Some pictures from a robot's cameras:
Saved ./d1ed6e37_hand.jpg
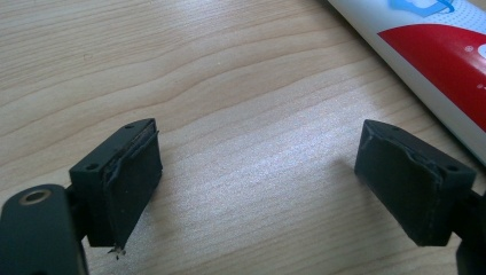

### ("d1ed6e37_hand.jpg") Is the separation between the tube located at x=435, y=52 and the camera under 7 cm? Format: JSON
{"estimate": false}

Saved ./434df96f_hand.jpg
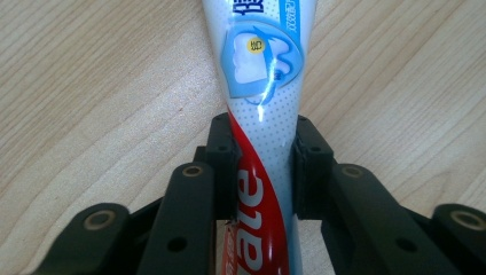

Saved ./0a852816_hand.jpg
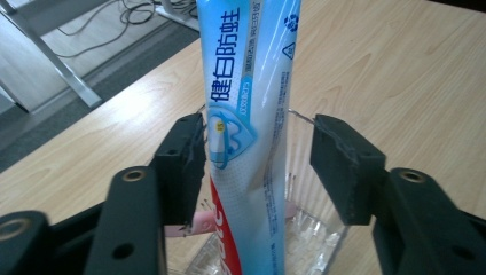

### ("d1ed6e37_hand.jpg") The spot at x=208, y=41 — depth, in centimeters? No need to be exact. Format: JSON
{"estimate_cm": 13}

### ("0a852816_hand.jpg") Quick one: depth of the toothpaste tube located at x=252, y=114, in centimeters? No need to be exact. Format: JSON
{"estimate_cm": 11}

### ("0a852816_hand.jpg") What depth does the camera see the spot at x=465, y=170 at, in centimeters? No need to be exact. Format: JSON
{"estimate_cm": 21}

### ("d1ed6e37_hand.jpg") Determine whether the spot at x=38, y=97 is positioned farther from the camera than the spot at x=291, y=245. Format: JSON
{"estimate": true}

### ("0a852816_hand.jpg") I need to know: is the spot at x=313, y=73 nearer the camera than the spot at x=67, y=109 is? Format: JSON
{"estimate": true}

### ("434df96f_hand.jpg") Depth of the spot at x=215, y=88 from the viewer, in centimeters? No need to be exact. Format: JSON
{"estimate_cm": 12}

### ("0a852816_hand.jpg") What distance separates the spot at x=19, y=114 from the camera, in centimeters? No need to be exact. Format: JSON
{"estimate_cm": 122}

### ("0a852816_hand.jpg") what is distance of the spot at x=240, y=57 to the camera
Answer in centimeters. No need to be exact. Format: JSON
{"estimate_cm": 10}

